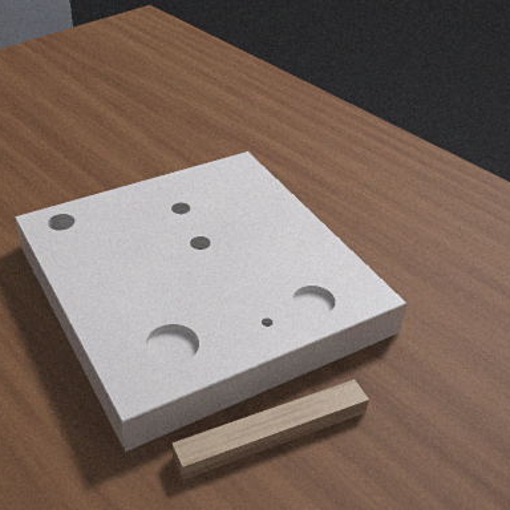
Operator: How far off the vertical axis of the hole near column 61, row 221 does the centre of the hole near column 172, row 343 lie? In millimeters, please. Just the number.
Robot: 110
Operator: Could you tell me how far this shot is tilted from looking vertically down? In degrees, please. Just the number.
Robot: 50
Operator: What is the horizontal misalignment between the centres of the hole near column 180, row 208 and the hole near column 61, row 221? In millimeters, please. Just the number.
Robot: 66
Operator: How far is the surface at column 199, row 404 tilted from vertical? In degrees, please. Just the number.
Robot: 0
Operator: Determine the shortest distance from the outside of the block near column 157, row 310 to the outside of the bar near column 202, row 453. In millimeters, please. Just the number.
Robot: 11
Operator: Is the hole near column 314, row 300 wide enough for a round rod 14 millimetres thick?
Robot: Yes
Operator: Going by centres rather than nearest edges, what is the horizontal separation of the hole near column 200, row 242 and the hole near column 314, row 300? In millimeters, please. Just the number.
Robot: 71
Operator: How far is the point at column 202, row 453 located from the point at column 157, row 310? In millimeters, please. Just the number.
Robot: 76
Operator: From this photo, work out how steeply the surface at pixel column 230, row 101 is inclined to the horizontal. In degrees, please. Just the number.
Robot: 0
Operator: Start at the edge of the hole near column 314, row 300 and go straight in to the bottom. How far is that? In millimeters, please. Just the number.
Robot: 4
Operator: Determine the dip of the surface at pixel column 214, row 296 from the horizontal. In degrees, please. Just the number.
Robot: 0
